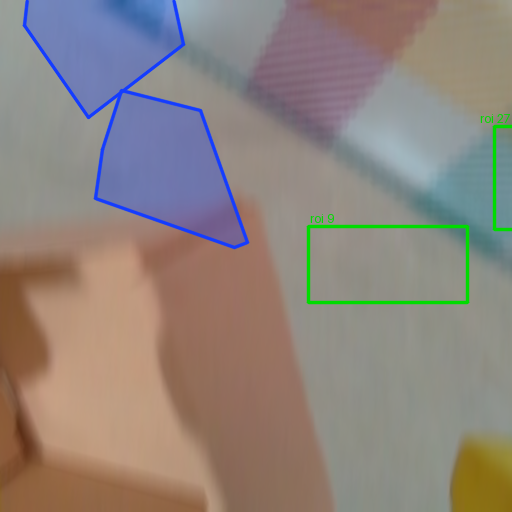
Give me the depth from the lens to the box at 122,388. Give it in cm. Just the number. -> 19.3
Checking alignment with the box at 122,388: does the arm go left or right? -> left
